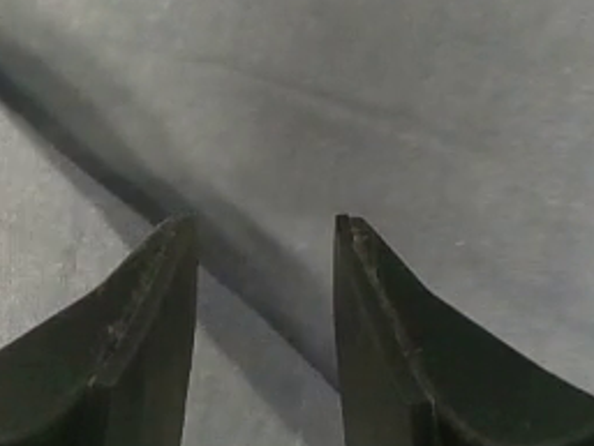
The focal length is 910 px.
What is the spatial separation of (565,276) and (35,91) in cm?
10.8

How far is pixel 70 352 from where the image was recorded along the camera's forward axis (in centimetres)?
9.1

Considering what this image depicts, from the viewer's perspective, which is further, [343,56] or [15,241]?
[15,241]

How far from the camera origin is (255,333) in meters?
0.191

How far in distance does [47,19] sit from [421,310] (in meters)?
0.104

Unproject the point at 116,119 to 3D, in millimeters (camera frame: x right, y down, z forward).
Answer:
(-36, -21, 178)

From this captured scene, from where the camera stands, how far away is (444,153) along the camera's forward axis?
165mm

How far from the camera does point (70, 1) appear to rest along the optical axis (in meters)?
0.169

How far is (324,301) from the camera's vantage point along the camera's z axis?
0.609ft

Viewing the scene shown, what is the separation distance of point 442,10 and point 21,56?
0.083 meters

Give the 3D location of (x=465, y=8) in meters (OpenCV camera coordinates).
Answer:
(0.029, -0.037, 0.152)

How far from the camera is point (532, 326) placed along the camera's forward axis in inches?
6.95

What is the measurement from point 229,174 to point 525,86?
0.059m

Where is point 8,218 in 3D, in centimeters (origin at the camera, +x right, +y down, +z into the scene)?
(-6.4, -0.1, 19.9)

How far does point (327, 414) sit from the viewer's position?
195 mm

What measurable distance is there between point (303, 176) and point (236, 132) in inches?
0.60

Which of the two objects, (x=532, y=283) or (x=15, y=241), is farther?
(x=15, y=241)

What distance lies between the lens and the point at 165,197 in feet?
0.603

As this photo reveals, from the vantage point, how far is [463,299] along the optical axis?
0.178 meters

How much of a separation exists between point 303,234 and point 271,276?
0.040ft
